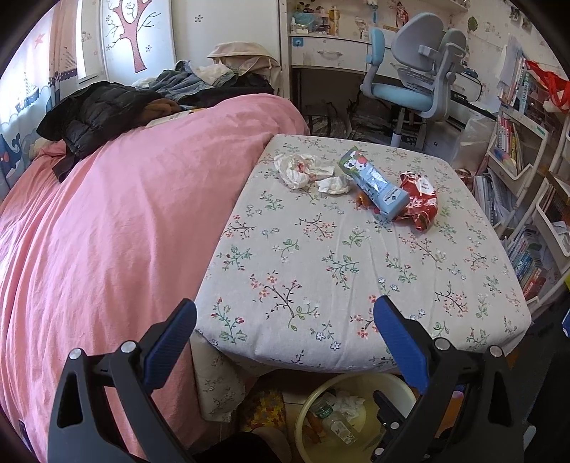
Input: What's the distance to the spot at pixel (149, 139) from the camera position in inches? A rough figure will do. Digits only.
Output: 18
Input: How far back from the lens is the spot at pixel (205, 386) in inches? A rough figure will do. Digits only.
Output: 8
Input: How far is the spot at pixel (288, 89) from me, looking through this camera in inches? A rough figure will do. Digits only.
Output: 38
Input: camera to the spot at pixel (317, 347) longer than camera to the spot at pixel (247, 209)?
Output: no
